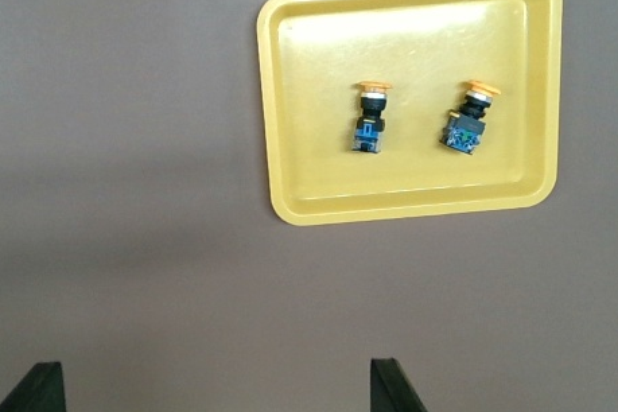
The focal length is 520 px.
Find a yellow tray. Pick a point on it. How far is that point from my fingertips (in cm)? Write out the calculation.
Where the fingertips would meet: at (218, 369), depth ≈ 16.4 cm
Yellow tray: at (427, 37), depth ≈ 59.3 cm
Forward = object depth - fingertip depth = 59.3 - 16.4 = 42.9 cm
Right of the fingertips ≈ 21.1 cm
Down from the fingertips ≈ -22.3 cm
Total distance = √(forward² + right² + down²) = √(42.9² + 21.1² + (-22.3)²) = 52.8 cm
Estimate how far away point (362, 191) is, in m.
0.63
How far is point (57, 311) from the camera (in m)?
0.67
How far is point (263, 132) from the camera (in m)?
0.62
